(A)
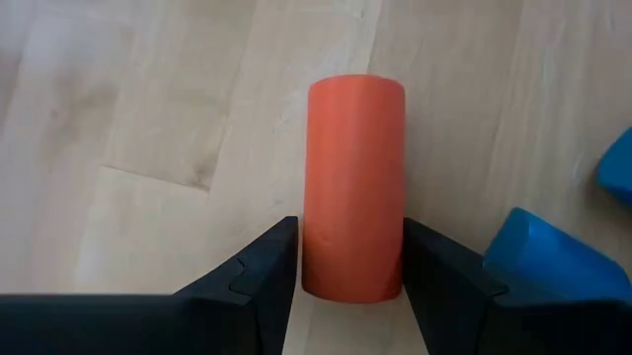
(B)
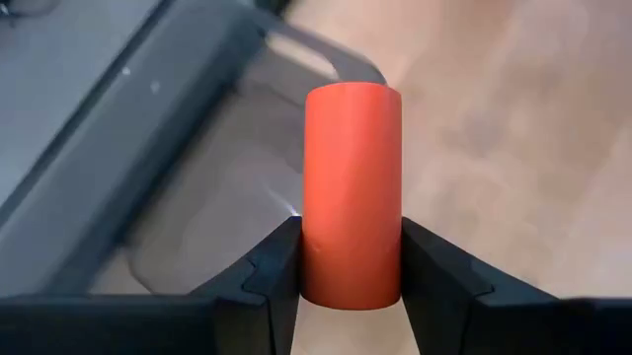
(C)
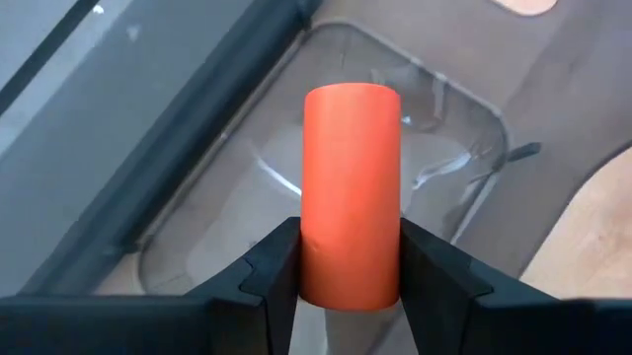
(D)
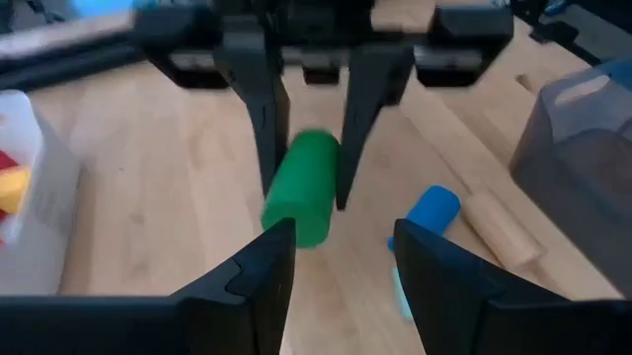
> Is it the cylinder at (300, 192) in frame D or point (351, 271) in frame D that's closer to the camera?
The cylinder at (300, 192) in frame D is closest.
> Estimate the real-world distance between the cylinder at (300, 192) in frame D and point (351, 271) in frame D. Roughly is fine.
About 14 centimetres.
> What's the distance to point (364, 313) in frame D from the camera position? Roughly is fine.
23 centimetres or so.
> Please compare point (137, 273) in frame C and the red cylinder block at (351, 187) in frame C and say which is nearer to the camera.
The red cylinder block at (351, 187) in frame C is closer.
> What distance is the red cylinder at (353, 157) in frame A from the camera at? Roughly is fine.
The red cylinder at (353, 157) in frame A sits about 8 centimetres away.
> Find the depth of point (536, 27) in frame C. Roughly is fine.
Its depth is about 16 centimetres.
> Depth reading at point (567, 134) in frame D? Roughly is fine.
It's 23 centimetres away.
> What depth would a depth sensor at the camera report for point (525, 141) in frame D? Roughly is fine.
Close to 26 centimetres.
